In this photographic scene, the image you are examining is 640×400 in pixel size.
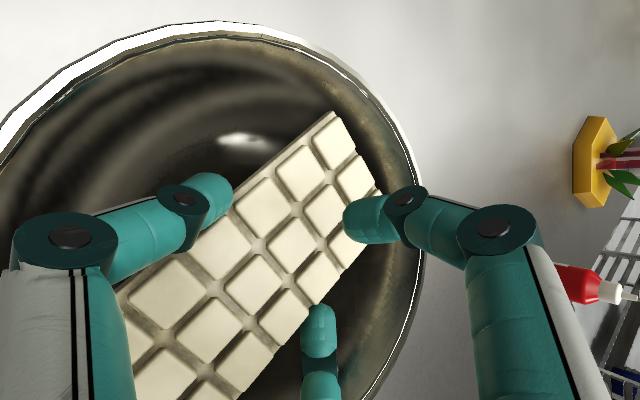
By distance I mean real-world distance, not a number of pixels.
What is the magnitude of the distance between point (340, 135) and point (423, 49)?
18.8 centimetres

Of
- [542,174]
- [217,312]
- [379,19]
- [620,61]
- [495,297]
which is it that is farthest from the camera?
[620,61]

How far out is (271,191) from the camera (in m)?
0.136

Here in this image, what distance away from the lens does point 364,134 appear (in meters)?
0.180

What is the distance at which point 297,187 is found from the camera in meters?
0.144

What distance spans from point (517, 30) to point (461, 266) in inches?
16.89

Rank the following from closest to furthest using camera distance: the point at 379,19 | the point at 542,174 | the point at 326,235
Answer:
the point at 326,235, the point at 379,19, the point at 542,174

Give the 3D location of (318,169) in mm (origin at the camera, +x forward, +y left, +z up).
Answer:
(150, 1, 15)

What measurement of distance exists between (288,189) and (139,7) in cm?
12.4

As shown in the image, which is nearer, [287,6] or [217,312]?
[217,312]

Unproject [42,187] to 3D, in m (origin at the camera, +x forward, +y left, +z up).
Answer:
(0.108, 0.098, 0.004)

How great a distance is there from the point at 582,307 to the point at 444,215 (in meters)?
4.419

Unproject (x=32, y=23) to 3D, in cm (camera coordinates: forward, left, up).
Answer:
(13.6, 12.8, 7.8)

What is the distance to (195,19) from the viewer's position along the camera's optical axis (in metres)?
0.174

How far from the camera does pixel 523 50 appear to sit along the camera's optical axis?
395 mm

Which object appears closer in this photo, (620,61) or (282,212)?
(282,212)

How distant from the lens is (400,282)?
195 millimetres

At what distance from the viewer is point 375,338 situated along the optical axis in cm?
18.9

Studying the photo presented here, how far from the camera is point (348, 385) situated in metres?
0.176

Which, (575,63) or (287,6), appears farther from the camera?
(575,63)

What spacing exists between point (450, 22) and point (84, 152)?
330mm

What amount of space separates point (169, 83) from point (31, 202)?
0.066 metres

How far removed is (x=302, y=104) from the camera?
0.560 ft
